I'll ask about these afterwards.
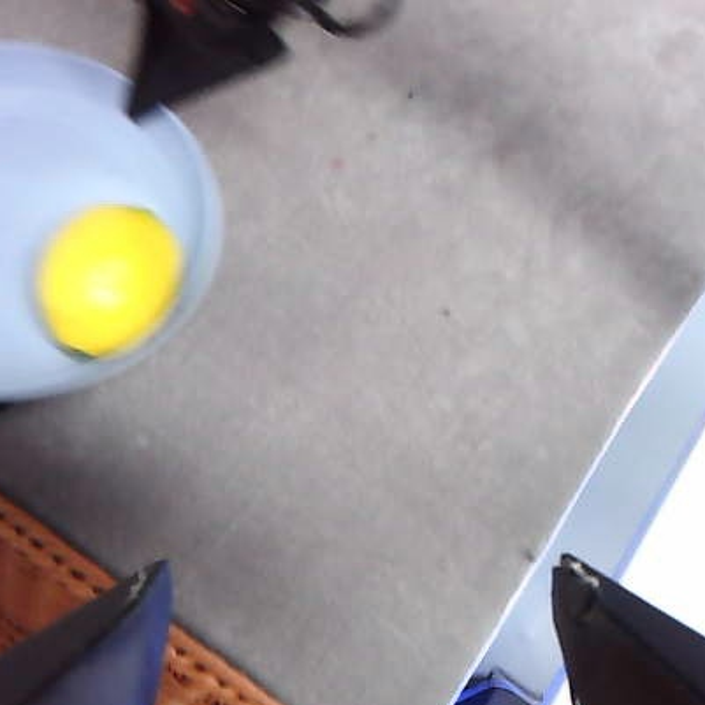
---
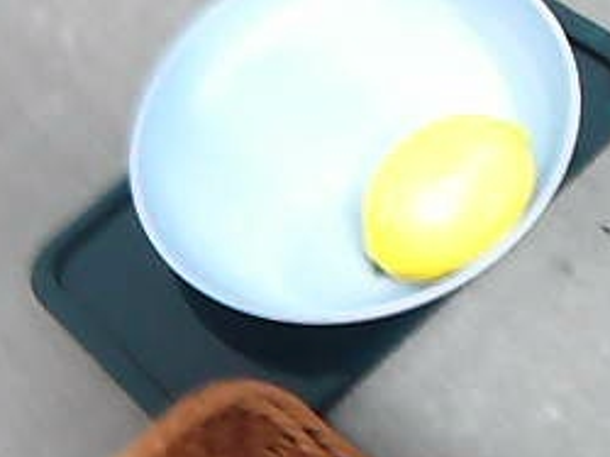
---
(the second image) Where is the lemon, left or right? Right.
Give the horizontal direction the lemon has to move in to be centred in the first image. Right.
